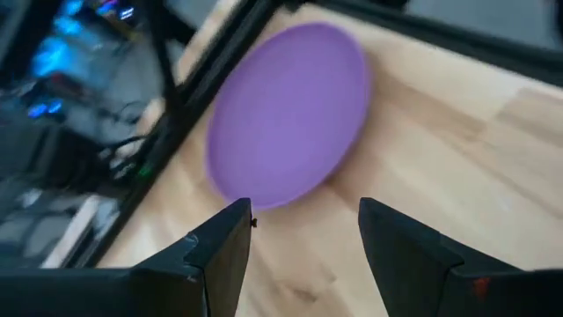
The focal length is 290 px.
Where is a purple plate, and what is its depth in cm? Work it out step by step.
Location: (294, 95)
Edges: (230, 200), (342, 32)
Size in the image = √((342 - 230)² + (200 - 32)²) = 202 px
Actual size ≈ 20.4 cm
Distance = focal length · actual size / size in the image = 290 · 20.4 / 202 = 29.3 cm
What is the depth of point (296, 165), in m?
0.273
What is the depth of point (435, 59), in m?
0.222
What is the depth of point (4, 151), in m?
0.325
